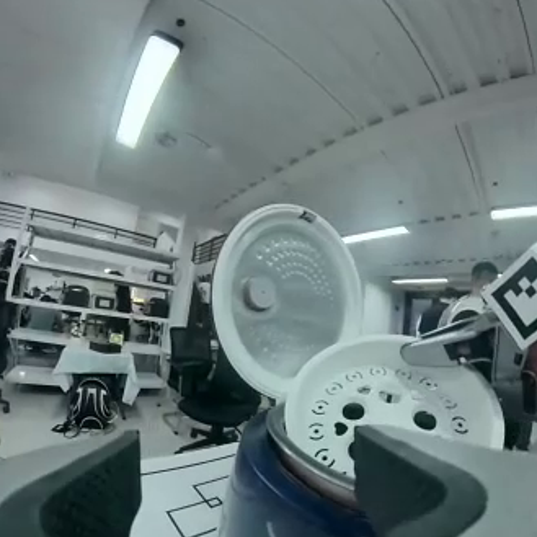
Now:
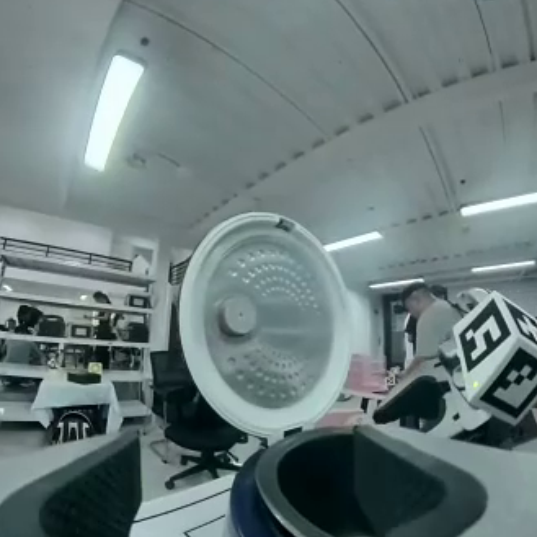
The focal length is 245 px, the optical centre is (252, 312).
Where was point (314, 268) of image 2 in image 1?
[331, 259]
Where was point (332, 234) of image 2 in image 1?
[358, 224]
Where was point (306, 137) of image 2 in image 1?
[338, 126]
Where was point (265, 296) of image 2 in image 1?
[285, 279]
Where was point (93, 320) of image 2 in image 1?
[117, 293]
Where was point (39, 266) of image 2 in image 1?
[67, 238]
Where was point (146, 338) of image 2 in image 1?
[166, 314]
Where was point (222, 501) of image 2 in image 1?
[229, 464]
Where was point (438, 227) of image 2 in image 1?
[467, 228]
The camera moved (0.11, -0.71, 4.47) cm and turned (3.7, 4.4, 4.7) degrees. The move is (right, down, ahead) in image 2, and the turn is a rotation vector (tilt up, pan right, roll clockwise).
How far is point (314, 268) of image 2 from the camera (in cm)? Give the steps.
Same point in image 1: (331, 259)
Lens distortion: small
Without the rotation = (331, 259) rotated by (-3.7, -4.4, -4.7) degrees = (306, 271)
Parallax in x = 306 − 314 = -8 px, too small to triangulate
Depth by eye ≈ 35.3 cm
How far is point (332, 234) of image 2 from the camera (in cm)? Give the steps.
Same point in image 1: (358, 224)
Lens distortion: too large to triangulate
Depth by eye ≈ 388.6 cm
